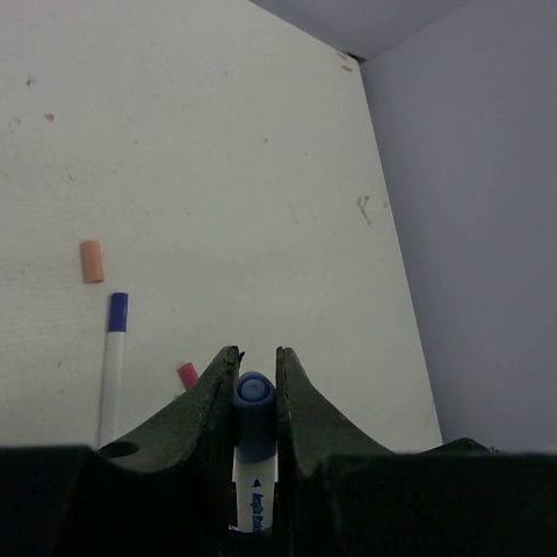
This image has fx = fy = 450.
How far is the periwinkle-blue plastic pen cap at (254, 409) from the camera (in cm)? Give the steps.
Real size ≈ 2.8 cm
Endpoints: (254, 371), (254, 462)
Apparent size = 462 − 371 = 91 px
Distance from the camera = focal length × real size ÷ apparent size = 450 × 2.8 ÷ 91 = 13.8 cm
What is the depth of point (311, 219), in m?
0.56
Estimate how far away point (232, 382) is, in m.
0.12
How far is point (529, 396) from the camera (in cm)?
68.0
